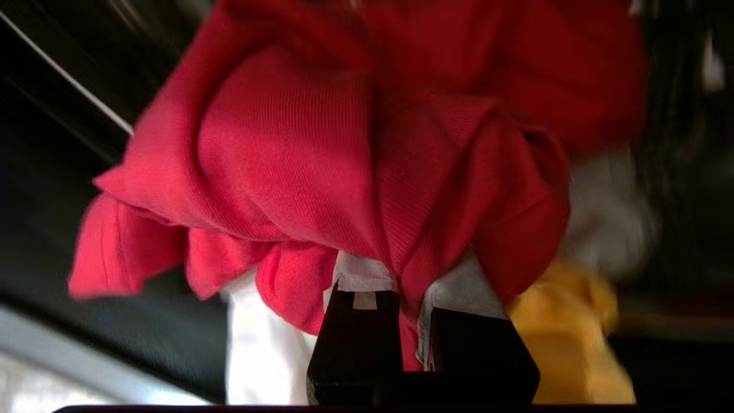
How far does the surface at (67, 67) lie from the point of view of this shot?
[1] 36 cm
[2] 17 cm
Answer: 2
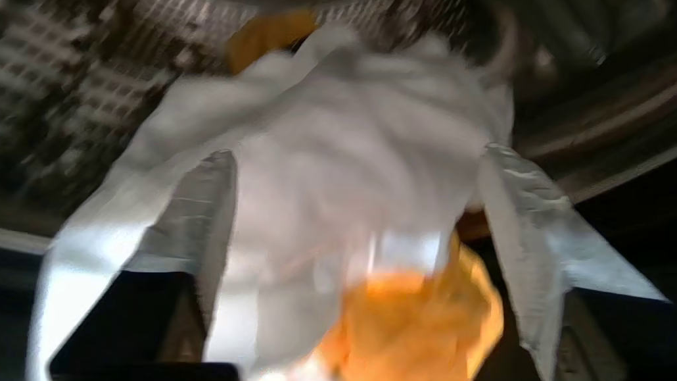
How far does the surface at (102, 212) lie from the point of view of this shot?
[1] 18 cm
[2] 33 cm
Answer: 1
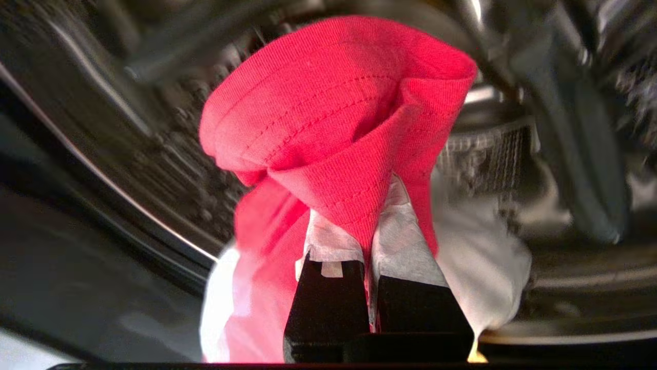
How far does the surface at (196, 276) lie from the point of view of this shot?
[1] 24 cm
[2] 41 cm
Answer: 1
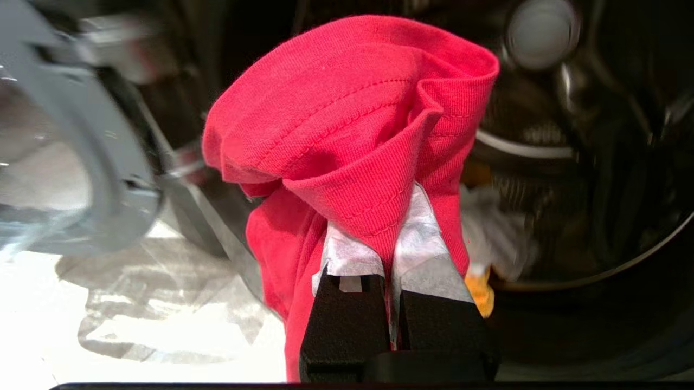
How far does the surface at (279, 339) lie from the point of view of this shot?
[1] 76 cm
[2] 164 cm
Answer: 1
